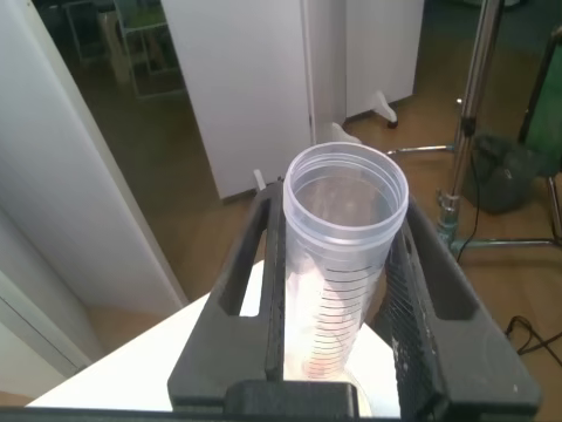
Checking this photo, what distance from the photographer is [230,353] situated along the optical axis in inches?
2.91

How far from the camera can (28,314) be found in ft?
2.475

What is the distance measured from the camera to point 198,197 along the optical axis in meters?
1.609

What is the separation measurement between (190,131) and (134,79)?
2.672 feet

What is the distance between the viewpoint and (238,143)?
134.4 centimetres

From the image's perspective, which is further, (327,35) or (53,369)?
(327,35)

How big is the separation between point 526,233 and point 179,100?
190.7 centimetres

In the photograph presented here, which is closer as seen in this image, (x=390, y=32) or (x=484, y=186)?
(x=484, y=186)

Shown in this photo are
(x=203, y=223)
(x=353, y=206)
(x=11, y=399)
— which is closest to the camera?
(x=353, y=206)

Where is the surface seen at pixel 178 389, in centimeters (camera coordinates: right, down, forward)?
(-1.8, 3.2, 6.8)

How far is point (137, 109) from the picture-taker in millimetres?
2243

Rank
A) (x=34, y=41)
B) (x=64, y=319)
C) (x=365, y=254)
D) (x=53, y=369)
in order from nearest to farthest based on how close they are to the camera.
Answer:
1. (x=365, y=254)
2. (x=34, y=41)
3. (x=53, y=369)
4. (x=64, y=319)

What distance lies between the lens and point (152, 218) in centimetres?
155.1

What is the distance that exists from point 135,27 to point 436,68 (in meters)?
1.803

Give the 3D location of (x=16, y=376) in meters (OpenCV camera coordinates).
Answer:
(-0.615, 0.388, 0.911)

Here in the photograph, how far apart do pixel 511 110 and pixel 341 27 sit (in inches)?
37.90

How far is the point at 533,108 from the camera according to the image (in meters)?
1.389

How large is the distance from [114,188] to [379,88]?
4.466 ft

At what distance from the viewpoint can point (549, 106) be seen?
131.3cm

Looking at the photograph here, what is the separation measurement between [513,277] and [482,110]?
3.429ft

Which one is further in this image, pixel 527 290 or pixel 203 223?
pixel 203 223

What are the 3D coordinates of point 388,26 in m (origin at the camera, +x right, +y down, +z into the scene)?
(0.458, -0.785, 1.596)

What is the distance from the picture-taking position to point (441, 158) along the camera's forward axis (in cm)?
152.7
